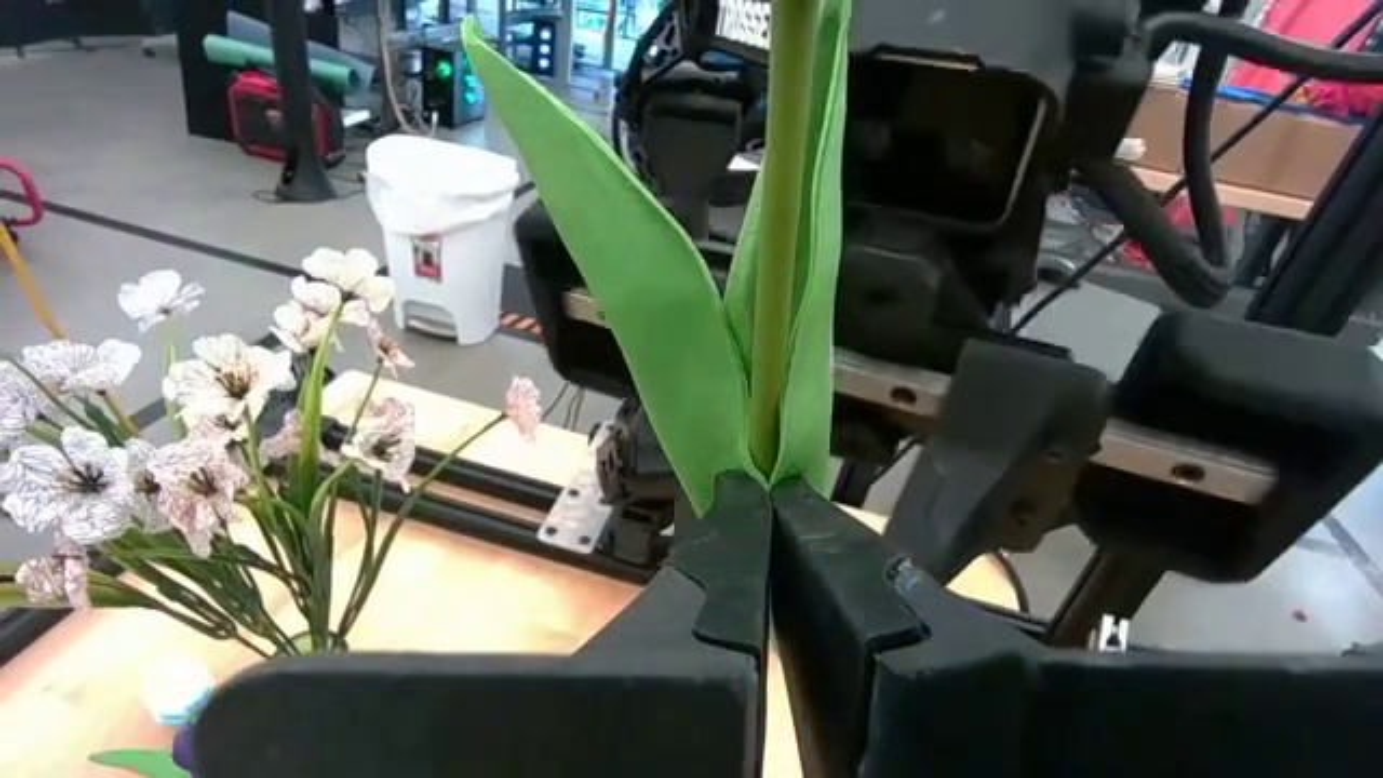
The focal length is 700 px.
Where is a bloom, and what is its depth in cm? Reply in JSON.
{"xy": [70, 498], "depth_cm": 21.2}
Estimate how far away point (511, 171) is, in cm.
234.3
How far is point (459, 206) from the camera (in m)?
2.202
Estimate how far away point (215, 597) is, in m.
0.284
